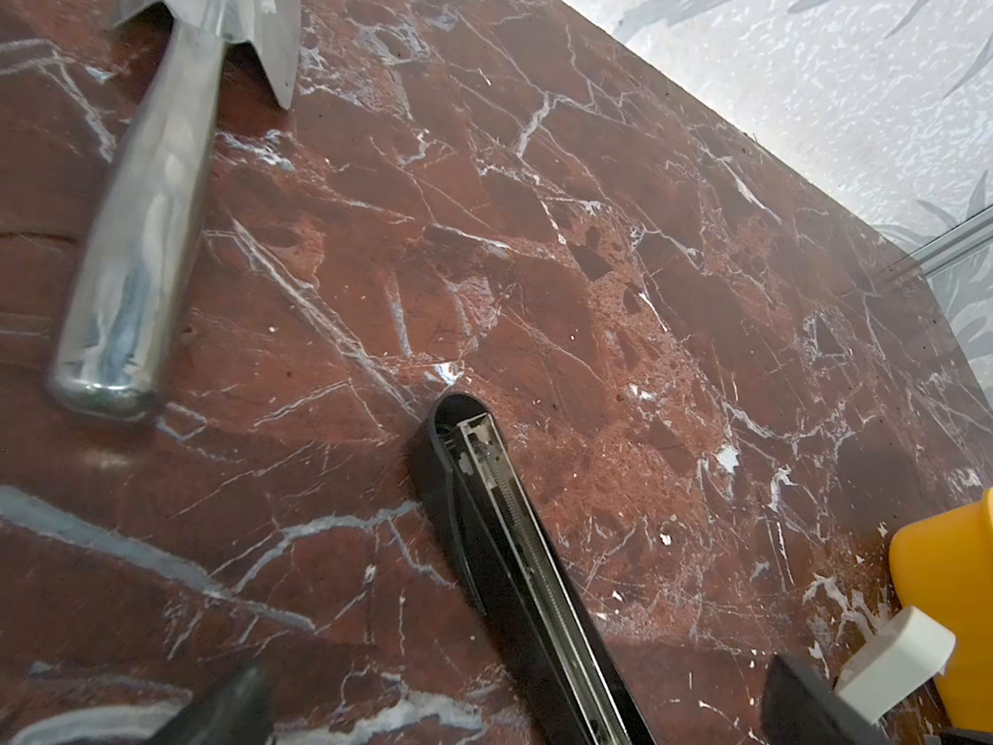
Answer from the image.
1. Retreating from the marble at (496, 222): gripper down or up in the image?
down
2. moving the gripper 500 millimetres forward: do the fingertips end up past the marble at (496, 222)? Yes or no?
yes
